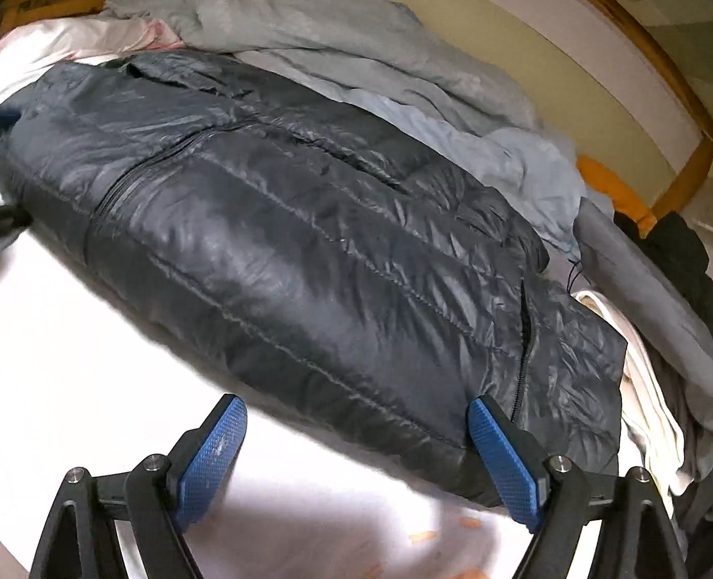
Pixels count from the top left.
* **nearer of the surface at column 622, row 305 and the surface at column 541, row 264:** surface at column 622, row 305
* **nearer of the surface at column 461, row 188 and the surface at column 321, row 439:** surface at column 321, row 439
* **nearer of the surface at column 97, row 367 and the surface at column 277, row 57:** surface at column 97, row 367
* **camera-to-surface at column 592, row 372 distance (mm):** 133
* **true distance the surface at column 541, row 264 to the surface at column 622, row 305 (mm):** 102
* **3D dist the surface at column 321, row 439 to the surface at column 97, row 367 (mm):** 94
